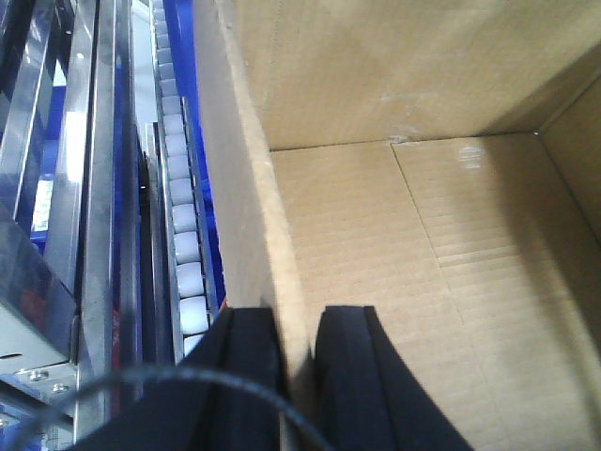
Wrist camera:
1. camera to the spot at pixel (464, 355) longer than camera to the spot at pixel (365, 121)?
no
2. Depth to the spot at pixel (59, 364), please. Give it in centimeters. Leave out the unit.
33.5
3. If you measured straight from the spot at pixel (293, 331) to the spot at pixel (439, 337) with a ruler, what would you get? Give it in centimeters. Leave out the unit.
24.0
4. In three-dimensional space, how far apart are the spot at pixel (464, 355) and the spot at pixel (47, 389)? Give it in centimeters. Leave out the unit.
30.5
